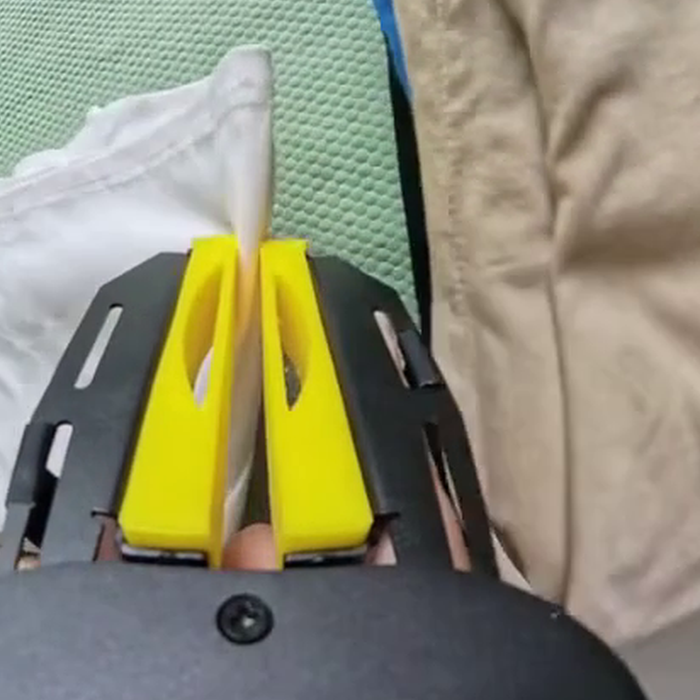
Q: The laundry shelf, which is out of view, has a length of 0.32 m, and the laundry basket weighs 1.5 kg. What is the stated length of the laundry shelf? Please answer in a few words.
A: 0.32 m
Q: depth from camera for point (x=403, y=31)
Give it in inches.
A: Around 5.1 in
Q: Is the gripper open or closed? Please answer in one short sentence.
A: The gripper is closed on a piece of fabric.
Q: What's the camera's distance to the tan garment at (x=665, y=146), in inches?
A: Around 4.6 in
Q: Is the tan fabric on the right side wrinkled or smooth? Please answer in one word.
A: Wrinkled
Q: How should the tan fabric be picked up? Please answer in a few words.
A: Pinch an edge and lift gently.
